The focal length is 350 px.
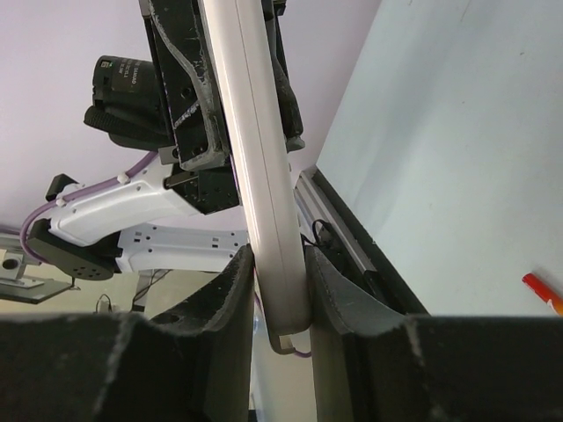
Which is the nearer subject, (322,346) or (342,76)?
(322,346)

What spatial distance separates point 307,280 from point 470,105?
1.193 ft

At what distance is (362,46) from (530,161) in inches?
19.48

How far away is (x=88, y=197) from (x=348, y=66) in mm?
568

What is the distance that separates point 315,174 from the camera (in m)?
0.777

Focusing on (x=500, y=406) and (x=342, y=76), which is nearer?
(x=500, y=406)

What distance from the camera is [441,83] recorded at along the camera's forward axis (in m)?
0.435

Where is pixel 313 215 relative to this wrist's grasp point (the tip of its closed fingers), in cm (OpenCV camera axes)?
(5.9, -1.1, 55.9)

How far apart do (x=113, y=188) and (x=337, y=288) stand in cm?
32.5

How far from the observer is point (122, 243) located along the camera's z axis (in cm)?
44.7

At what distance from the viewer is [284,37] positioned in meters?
0.668

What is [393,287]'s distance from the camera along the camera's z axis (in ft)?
1.500

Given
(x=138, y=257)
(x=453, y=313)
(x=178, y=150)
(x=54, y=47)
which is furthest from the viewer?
(x=54, y=47)

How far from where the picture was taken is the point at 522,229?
0.303 meters

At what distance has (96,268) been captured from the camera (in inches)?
16.79

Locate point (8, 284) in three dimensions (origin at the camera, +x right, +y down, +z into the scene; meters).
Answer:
(-0.559, 0.144, 0.687)

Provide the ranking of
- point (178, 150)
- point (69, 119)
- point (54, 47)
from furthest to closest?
point (69, 119) → point (54, 47) → point (178, 150)

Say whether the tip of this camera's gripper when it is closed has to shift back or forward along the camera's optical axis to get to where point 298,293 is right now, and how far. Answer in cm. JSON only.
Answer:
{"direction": "back", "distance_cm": 3.7}

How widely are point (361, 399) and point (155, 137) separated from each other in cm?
25.8

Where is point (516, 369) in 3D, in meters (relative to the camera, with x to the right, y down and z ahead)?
(0.021, 0.014, 0.031)

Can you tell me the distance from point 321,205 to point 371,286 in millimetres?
241

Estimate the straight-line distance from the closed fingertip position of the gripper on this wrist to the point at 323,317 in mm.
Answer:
57

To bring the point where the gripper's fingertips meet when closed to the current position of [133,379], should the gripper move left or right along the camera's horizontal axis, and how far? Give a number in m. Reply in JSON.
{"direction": "left", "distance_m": 0.017}

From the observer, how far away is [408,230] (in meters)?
0.444

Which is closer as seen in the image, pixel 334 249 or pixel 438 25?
pixel 438 25

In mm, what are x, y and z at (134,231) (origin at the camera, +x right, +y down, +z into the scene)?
(-203, 25, 459)

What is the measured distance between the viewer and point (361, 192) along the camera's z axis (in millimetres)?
564
